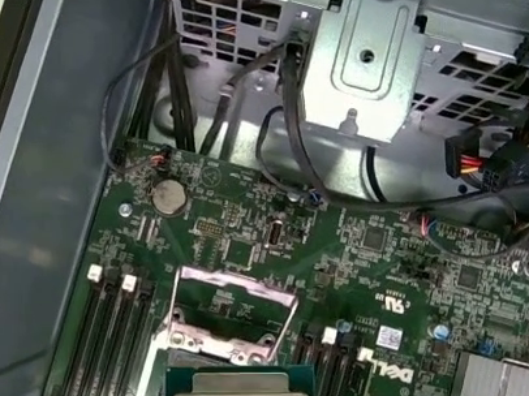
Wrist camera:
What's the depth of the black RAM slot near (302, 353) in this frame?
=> Approximately 0.293 meters.
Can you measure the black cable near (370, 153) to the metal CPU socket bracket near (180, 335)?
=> Approximately 0.157 meters.
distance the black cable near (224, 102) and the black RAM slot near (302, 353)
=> Approximately 0.161 meters.
